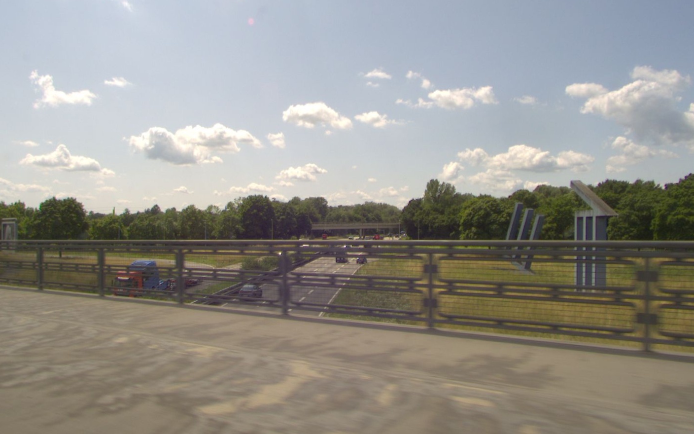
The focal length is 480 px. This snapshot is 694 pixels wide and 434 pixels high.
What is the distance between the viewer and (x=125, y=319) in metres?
6.58

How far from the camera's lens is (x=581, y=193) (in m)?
65.2

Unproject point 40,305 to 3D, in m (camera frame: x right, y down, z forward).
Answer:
(-5.15, 1.42, 7.67)

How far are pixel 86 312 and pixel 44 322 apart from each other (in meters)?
0.71

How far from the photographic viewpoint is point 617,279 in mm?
5169

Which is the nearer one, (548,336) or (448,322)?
(548,336)

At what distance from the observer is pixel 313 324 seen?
136 ft

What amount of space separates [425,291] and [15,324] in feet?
17.9

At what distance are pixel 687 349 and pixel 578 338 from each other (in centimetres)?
753

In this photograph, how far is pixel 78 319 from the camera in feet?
21.2

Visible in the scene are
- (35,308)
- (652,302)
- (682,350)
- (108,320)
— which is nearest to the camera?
(652,302)

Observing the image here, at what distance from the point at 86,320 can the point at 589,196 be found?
6609cm

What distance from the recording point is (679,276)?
4904mm

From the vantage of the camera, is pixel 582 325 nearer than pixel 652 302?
No

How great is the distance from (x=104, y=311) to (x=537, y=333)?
35.0m

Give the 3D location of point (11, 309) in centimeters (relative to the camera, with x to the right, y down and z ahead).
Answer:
(-541, 143, 734)

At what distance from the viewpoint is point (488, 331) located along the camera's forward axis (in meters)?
37.8

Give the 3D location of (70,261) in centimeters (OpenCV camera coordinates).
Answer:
(-567, 87, 946)

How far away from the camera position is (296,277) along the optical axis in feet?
22.6

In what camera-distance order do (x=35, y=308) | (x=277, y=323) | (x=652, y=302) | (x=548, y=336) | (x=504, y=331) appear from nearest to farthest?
1. (x=652, y=302)
2. (x=35, y=308)
3. (x=548, y=336)
4. (x=504, y=331)
5. (x=277, y=323)

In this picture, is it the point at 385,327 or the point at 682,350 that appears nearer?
the point at 682,350

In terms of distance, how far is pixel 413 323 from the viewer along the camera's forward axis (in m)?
40.9

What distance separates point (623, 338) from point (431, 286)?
109 feet
